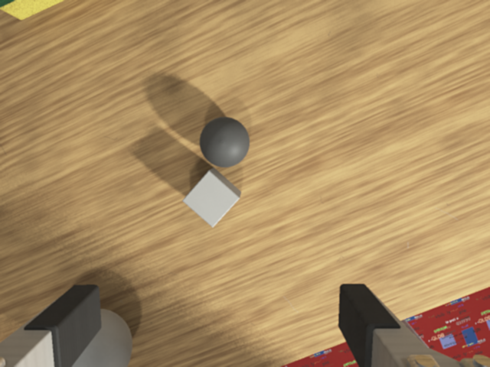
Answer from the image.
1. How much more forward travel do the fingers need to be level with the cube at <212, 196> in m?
0.120
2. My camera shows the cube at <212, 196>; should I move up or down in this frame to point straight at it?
up
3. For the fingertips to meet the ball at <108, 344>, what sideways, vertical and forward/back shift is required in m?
left 0.095, down 0.089 and forward 0.105
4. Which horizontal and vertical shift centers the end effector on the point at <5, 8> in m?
left 0.172 and up 0.168
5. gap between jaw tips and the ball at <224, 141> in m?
0.131
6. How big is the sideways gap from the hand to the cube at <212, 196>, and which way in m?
left 0.014
